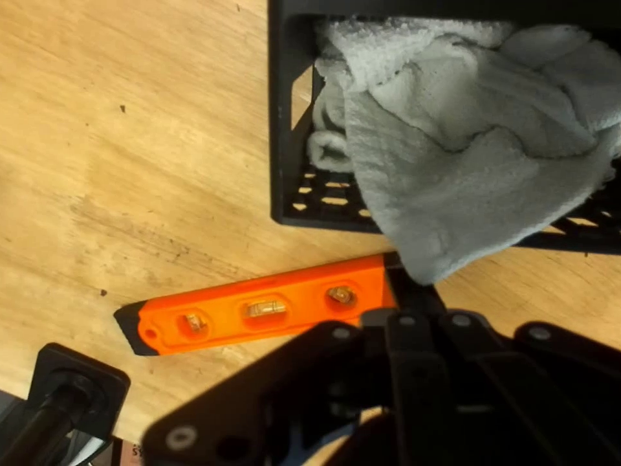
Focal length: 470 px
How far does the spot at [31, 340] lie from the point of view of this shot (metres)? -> Approximately 0.392 metres.
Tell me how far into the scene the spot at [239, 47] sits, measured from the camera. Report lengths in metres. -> Estimated at 0.272 metres.
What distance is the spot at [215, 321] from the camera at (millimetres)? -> It's 339 millimetres away.
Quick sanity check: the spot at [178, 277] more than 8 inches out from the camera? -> yes
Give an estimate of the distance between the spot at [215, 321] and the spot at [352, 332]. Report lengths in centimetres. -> Approximately 23.4 centimetres.
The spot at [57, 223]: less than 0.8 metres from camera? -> yes
